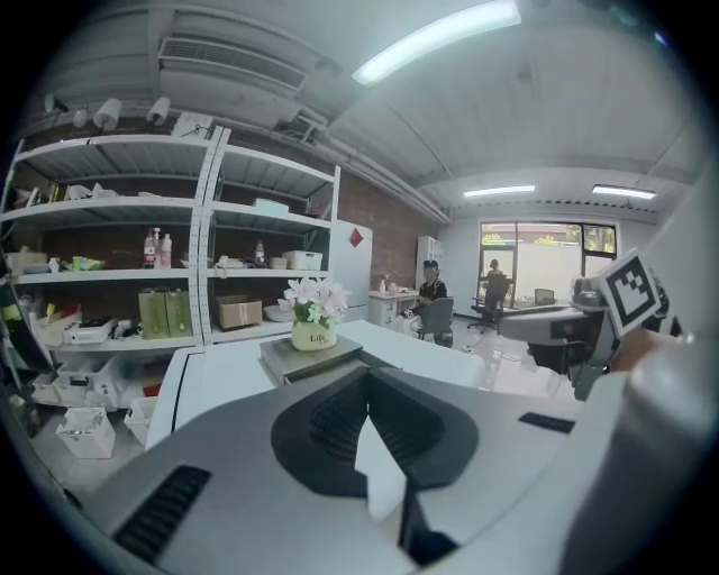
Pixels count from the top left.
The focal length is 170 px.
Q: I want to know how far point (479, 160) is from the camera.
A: 196.6 cm
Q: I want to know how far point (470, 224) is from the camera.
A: 385.9 cm
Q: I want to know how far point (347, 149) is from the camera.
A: 167.0 cm
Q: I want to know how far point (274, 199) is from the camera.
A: 155.0 cm
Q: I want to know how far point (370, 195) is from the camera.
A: 254.4 cm
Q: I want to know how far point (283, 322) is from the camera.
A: 124.4 cm
